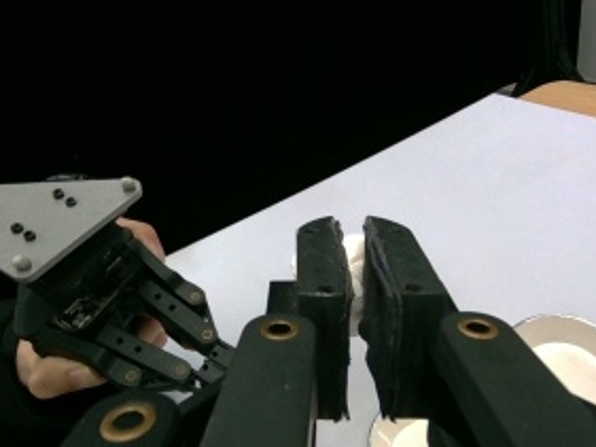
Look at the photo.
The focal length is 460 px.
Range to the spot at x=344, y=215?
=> 49.0 centimeters
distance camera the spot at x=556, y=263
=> 32.8 centimeters
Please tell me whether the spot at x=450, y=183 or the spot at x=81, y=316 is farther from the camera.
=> The spot at x=450, y=183
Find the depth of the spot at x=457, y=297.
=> 33.7 centimeters
